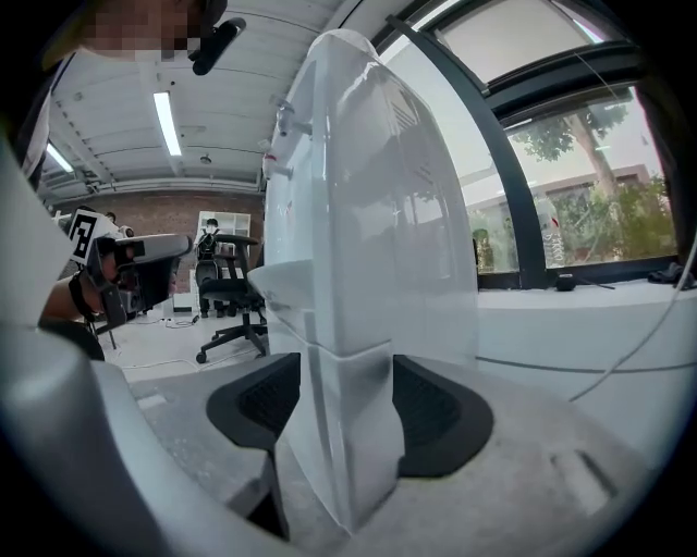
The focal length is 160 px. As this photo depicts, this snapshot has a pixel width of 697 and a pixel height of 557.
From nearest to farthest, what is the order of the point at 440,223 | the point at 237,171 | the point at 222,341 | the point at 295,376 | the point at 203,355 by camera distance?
the point at 295,376 → the point at 440,223 → the point at 203,355 → the point at 222,341 → the point at 237,171

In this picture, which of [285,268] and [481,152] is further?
[481,152]

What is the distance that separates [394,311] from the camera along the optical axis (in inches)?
4.43

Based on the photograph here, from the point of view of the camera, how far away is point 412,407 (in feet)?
0.22

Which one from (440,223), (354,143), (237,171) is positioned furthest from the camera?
(237,171)

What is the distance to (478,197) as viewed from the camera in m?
0.50

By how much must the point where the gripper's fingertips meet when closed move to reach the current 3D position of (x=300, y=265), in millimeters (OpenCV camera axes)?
(-26, -60, 7)

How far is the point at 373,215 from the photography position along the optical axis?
0.355 ft

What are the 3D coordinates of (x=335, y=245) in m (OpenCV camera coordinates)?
(-0.006, -0.017, 0.092)

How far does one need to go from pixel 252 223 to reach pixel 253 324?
275.5 centimetres

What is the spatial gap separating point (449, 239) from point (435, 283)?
4.7 cm

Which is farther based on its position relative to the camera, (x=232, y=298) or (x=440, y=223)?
(x=232, y=298)

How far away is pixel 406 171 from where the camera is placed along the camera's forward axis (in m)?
0.13

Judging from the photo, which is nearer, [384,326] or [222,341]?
[384,326]

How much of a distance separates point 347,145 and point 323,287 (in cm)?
10.5

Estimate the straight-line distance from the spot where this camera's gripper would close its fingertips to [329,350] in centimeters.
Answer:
1.5

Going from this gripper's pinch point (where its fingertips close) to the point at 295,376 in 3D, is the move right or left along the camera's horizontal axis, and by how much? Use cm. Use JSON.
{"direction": "left", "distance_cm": 2.3}

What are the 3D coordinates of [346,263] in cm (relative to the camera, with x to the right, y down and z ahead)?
(0.0, -0.7, 9.4)

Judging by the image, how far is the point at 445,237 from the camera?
149 mm

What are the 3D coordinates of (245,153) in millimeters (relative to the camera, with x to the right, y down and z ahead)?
(-1824, -2197, 2280)

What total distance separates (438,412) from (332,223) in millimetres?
110

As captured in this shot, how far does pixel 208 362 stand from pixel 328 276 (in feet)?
3.61

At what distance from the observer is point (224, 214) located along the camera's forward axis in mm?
2667

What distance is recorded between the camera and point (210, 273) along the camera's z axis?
2.26 metres

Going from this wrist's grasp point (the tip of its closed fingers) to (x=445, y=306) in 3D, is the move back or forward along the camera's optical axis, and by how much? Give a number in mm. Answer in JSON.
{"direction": "forward", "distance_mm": 54}

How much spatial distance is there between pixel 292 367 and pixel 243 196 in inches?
158.94

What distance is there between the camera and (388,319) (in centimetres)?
10.9
